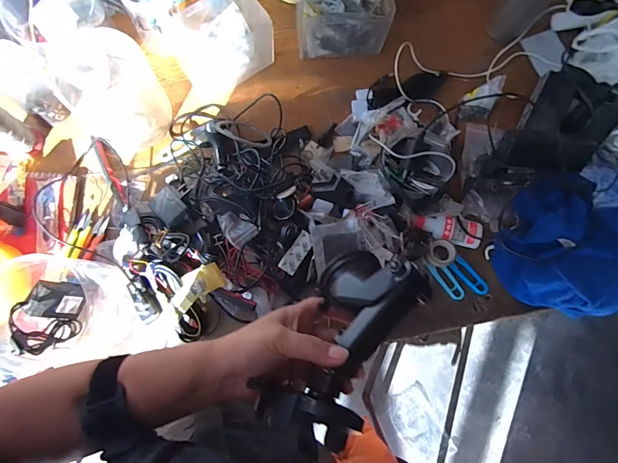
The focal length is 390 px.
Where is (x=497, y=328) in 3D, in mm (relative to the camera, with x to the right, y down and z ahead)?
(599, 310, 1284)

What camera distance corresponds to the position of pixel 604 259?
0.526 metres

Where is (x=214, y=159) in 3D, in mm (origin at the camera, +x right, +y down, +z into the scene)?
(-142, -108, 570)

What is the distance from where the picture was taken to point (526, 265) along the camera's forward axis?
1.848 feet

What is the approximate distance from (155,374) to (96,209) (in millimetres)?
358

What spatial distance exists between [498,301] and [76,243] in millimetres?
614

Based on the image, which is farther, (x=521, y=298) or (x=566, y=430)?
(x=566, y=430)

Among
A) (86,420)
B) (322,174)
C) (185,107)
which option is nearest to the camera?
(86,420)

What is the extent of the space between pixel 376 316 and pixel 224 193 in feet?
1.108

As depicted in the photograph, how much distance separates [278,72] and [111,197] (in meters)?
0.336

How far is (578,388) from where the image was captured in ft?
4.124

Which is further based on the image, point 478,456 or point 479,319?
point 478,456

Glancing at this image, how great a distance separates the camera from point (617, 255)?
52.8 cm

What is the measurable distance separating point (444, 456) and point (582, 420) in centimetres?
44.4

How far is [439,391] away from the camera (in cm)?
123.7

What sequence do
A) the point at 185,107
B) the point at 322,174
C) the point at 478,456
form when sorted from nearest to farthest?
the point at 322,174 < the point at 185,107 < the point at 478,456

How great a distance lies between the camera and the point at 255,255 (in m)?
0.544

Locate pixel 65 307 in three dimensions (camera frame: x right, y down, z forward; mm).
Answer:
(-320, 99, 486)

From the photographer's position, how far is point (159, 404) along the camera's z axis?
30.2cm

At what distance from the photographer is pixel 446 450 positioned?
119.8cm

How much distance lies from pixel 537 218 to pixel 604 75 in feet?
0.860

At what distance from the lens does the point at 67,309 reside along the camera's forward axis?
490 mm

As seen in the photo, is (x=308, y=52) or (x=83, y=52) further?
(x=308, y=52)
